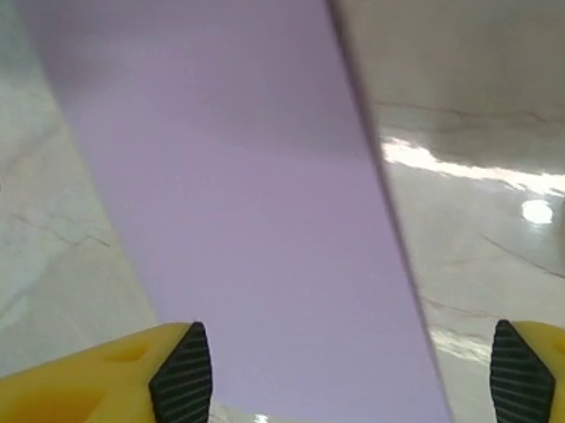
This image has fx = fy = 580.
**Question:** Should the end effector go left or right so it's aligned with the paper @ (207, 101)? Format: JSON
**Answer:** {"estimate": "left"}

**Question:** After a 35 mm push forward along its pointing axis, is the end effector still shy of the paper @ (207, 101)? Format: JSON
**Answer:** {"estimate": true}

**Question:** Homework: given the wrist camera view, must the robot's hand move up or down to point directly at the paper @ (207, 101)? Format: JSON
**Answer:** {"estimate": "up"}

